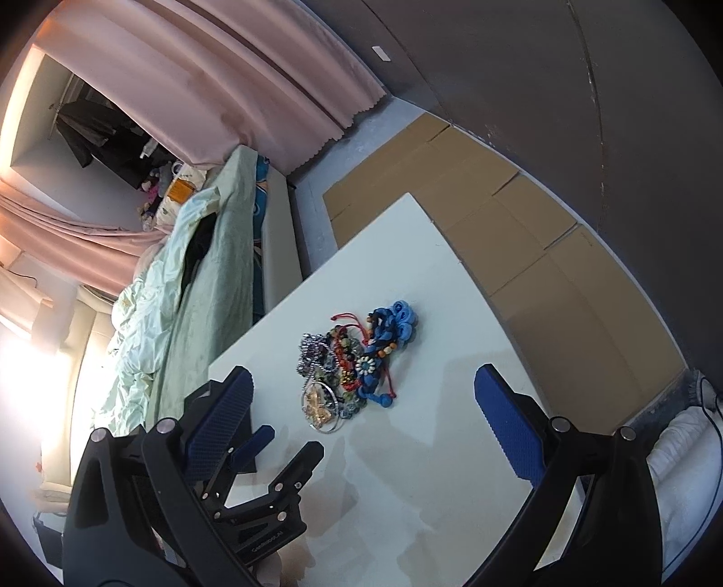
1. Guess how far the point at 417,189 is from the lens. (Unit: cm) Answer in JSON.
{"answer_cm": 95.6}
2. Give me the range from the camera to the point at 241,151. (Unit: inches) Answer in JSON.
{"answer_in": 49.2}
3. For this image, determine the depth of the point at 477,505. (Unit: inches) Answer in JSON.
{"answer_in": 5.2}
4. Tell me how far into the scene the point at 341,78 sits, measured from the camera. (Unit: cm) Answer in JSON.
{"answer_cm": 118.6}
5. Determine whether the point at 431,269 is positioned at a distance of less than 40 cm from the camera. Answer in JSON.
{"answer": true}
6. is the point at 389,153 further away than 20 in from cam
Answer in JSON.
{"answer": true}
